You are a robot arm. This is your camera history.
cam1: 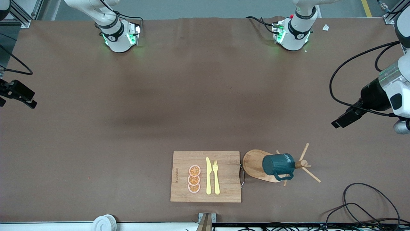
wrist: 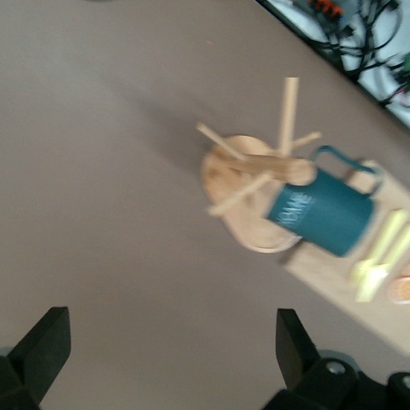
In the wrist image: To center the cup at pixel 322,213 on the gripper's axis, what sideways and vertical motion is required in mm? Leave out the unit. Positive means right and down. [+137, -29]
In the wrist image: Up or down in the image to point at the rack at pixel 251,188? up
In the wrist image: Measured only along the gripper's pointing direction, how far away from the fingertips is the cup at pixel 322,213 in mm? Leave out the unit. 186
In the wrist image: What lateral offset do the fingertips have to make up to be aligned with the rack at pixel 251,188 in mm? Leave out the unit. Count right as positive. +73
